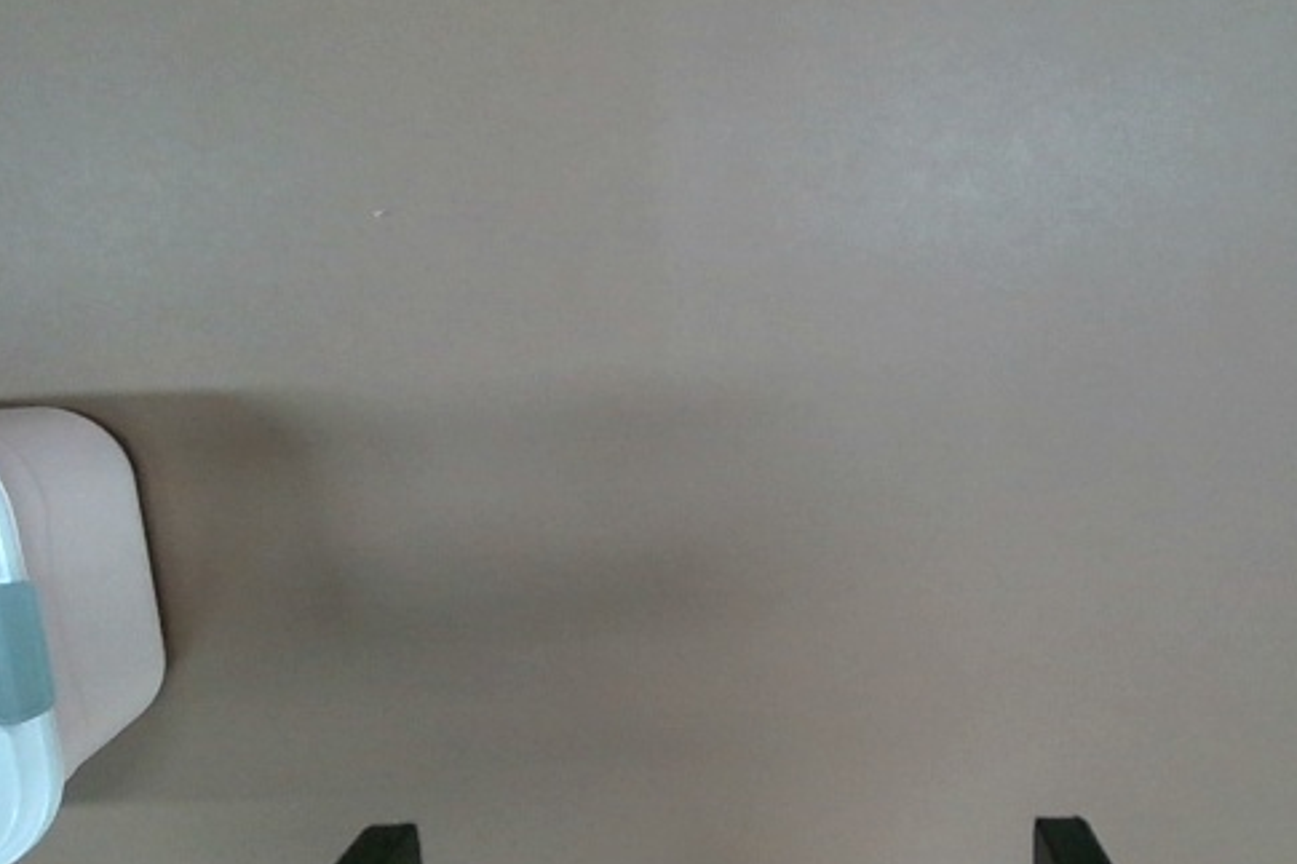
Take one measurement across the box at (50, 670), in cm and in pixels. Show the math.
Physical size ≈ 21.7 cm
Opposite edges: (50, 410), (50, 822)
Size in the image = 822 - 410 = 412 px
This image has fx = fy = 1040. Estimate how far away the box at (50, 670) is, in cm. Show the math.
Depth = focal length × physical size / size in the image = 1040 × 21.7 / 412 = 54.8 cm
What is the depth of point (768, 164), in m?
0.570
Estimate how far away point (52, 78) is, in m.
0.569
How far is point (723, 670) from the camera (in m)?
0.631
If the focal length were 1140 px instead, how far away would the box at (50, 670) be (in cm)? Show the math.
Depth = focal length × physical size / size in the image = 1140 × 21.7 / 412 = 60.0 cm
